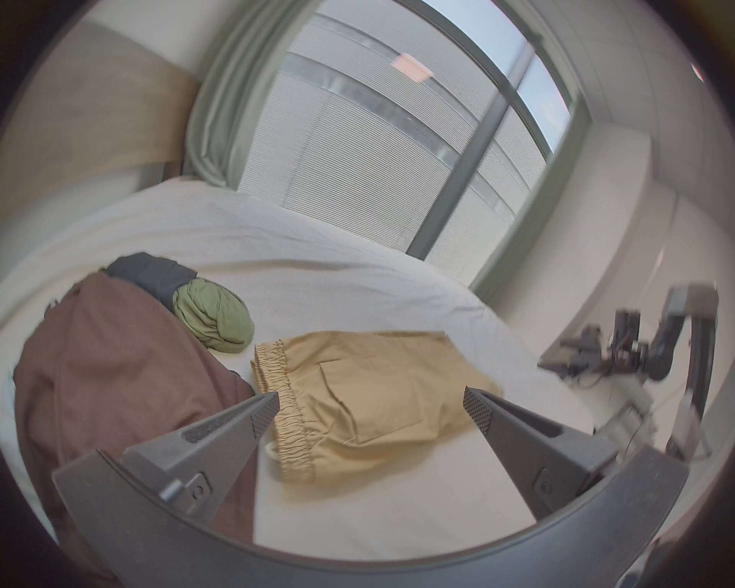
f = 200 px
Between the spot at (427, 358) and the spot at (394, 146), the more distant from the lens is the spot at (394, 146).
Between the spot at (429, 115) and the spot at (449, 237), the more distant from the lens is the spot at (449, 237).
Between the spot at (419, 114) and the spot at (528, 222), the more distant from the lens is the spot at (528, 222).
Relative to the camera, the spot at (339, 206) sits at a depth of 117.8 cm.
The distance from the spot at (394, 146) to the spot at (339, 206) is 51.9 cm.
